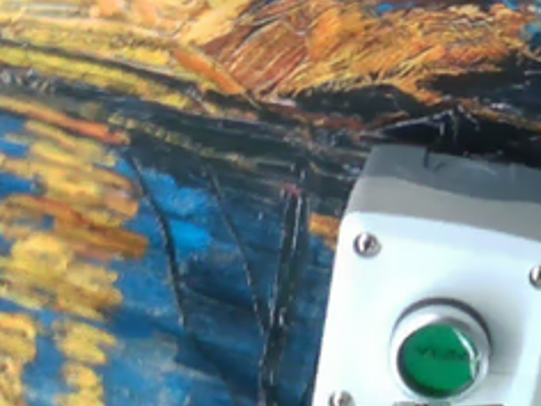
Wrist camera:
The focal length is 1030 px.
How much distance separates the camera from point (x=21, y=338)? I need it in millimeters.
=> around 420 millimeters
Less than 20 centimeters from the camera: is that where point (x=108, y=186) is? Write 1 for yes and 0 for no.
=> 0
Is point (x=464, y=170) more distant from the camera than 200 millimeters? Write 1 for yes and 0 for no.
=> 1
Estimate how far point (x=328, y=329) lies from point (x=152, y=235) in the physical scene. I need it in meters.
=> around 0.103 meters
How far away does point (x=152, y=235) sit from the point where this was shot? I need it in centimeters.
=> around 39.4 centimeters
